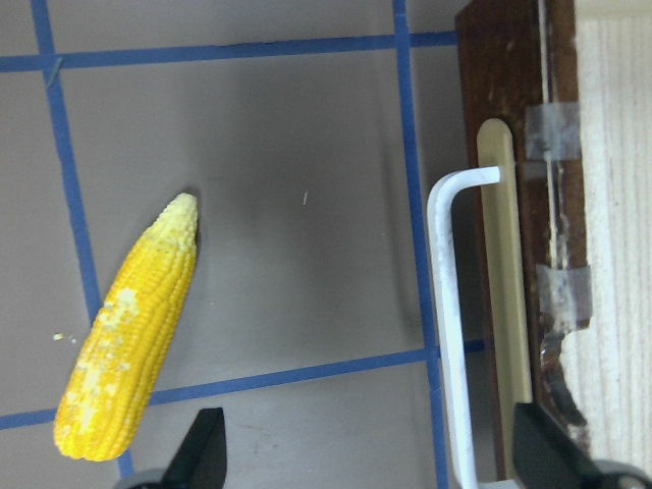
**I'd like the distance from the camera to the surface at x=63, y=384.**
13.0 inches

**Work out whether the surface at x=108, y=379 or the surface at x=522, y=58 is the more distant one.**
the surface at x=108, y=379

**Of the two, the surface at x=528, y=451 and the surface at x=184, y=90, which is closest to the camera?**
the surface at x=528, y=451

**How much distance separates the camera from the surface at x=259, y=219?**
13.4 inches

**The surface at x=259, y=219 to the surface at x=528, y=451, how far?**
9.7 inches

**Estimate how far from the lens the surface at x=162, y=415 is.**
13.6 inches

